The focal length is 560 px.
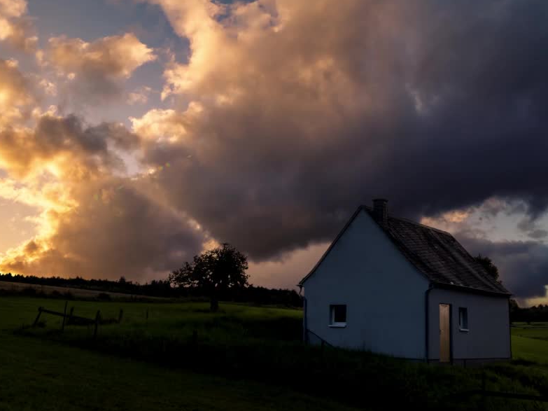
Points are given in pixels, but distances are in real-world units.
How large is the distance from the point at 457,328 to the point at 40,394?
26.4m

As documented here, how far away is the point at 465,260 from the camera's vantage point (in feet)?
144

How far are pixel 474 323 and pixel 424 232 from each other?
7.59m

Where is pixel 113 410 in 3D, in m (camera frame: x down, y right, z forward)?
(6.63, -5.20, 17.91)

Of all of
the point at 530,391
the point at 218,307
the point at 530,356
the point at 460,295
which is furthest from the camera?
the point at 218,307

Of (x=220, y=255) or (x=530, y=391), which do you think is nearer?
(x=530, y=391)

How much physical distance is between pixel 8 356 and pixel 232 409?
12.2 meters

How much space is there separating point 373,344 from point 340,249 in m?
6.77

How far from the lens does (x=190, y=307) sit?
78.2 metres

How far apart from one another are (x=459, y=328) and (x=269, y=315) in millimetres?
27075

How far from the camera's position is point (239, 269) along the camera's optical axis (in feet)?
254

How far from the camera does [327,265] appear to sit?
3896 centimetres

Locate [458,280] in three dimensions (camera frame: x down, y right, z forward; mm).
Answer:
(5020, 12276, 37595)

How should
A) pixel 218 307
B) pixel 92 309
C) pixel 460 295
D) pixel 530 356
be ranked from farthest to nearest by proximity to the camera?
pixel 218 307, pixel 92 309, pixel 530 356, pixel 460 295

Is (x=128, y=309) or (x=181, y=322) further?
(x=128, y=309)

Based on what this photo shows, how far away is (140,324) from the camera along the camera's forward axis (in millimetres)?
41616

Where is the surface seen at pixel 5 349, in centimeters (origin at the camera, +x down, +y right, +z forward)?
(725, -1352, 2783)

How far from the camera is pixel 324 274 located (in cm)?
3902

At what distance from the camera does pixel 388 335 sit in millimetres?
34768

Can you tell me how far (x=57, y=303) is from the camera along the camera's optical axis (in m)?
68.4

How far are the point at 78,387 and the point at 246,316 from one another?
124ft

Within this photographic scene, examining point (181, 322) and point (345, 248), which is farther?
point (181, 322)

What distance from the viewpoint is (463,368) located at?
3038 centimetres
